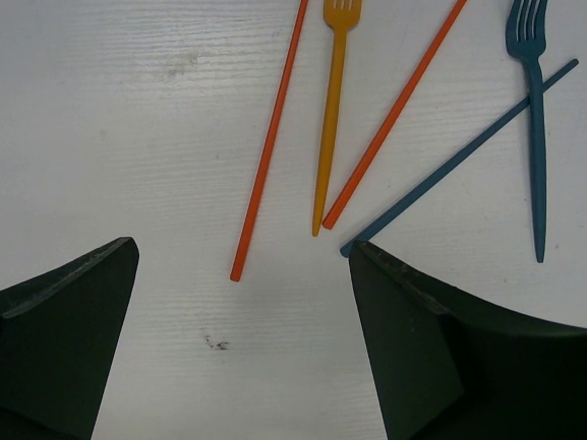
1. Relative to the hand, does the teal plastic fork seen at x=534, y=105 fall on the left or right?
Right
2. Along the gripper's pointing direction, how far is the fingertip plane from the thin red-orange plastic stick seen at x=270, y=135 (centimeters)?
About 11.2 cm
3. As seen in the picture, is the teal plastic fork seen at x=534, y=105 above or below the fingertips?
Above
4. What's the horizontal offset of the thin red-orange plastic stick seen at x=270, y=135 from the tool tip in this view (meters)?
0.013 m right
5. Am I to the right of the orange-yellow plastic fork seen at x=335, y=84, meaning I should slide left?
Nope
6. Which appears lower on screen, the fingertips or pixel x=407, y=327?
Pixel x=407, y=327
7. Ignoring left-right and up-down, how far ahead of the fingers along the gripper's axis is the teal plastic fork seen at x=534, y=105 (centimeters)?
About 12.0 cm
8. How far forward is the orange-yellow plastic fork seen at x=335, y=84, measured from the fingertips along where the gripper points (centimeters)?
About 13.0 cm
